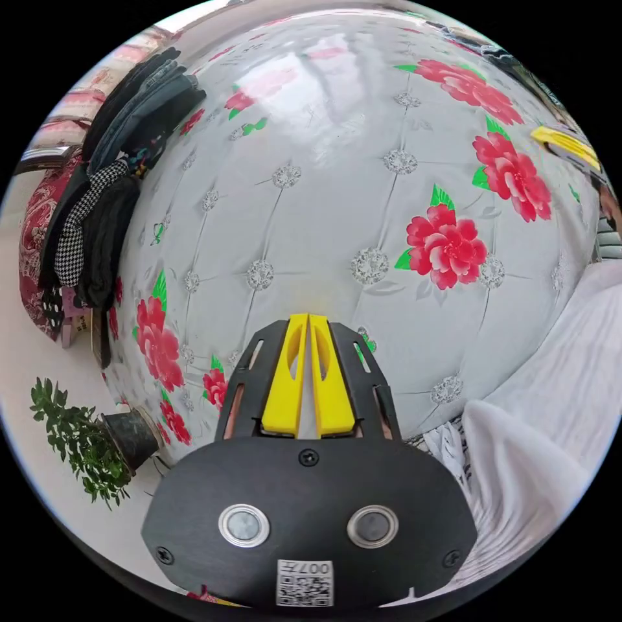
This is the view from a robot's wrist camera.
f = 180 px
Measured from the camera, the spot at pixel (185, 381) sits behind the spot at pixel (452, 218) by 0.137 m.
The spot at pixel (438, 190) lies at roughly 0.134 m from the camera.
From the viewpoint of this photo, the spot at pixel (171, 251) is 0.242 m away.
